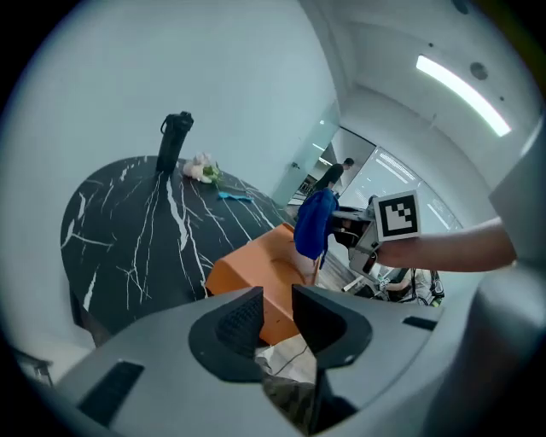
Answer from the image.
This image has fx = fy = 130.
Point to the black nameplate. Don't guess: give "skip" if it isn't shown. skip
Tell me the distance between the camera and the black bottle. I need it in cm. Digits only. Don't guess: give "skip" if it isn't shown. 33
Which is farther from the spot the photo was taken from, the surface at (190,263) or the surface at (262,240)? surface at (262,240)
